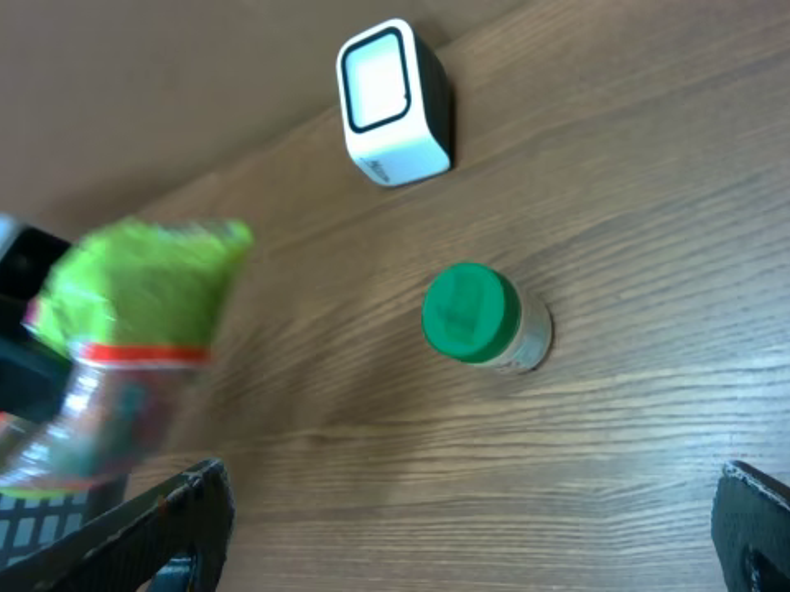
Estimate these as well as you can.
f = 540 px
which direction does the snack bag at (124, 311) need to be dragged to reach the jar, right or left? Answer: right
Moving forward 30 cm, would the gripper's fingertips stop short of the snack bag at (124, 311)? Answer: no
